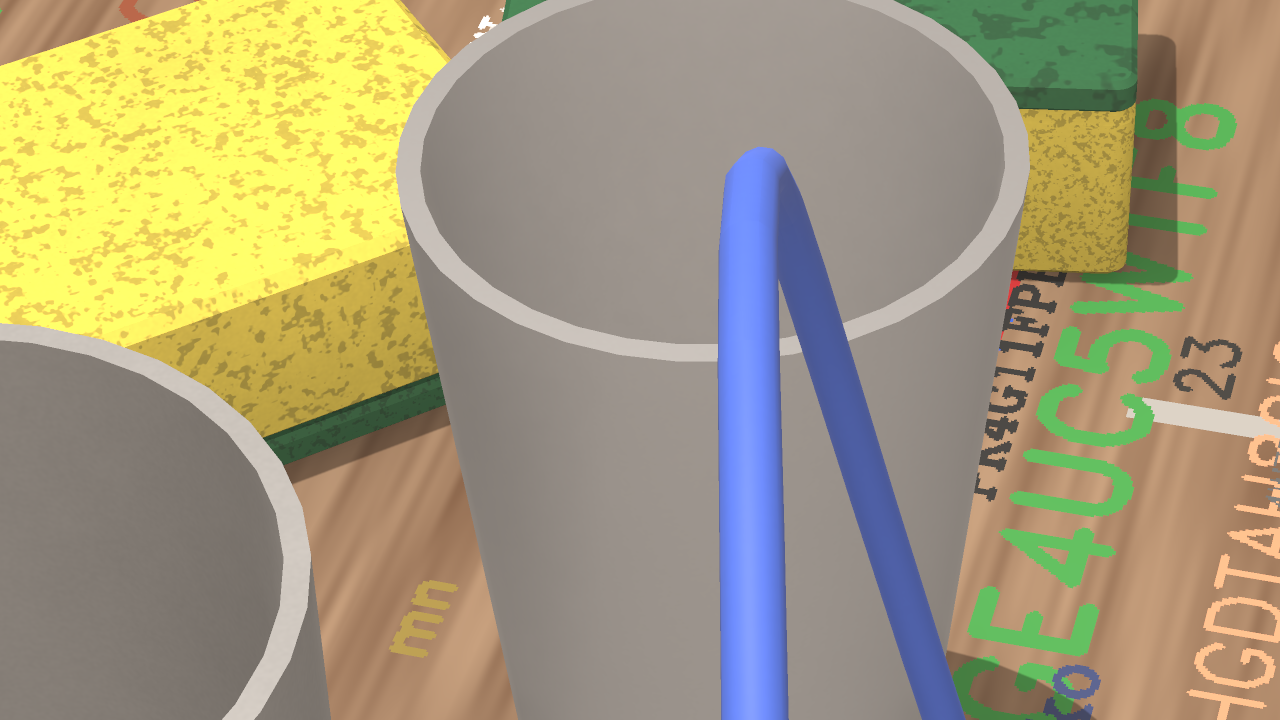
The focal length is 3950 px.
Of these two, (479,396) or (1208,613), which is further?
(1208,613)

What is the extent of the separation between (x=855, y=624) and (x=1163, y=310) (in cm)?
15.1

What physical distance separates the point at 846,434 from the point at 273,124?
0.888ft

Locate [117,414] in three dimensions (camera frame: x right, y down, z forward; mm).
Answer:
(-61, 6, 461)

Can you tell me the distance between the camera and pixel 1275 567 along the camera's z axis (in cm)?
58.1

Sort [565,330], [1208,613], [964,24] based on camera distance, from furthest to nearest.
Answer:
[964,24]
[1208,613]
[565,330]

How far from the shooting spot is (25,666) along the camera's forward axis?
49.5cm

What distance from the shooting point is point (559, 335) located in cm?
45.4

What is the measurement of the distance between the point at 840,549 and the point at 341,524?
0.443 ft

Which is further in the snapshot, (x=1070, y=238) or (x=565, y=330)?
(x=1070, y=238)

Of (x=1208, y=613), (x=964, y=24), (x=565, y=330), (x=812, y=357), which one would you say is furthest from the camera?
(x=964, y=24)

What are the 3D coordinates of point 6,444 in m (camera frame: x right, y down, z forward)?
(-0.075, 0.010, 0.470)

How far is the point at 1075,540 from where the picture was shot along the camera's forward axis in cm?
58.6

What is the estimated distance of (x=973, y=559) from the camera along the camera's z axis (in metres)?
0.584

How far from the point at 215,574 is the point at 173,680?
0.026 meters

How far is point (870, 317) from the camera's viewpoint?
0.454 meters

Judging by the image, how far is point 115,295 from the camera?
1.901 feet

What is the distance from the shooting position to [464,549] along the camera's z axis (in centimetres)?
58.9

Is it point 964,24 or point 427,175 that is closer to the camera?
point 427,175

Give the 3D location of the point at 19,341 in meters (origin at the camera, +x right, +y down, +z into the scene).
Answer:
(-0.072, -0.002, 0.459)

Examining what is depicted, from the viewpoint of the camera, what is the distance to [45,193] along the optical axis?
598mm

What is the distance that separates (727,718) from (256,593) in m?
0.226

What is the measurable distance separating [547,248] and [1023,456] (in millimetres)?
113
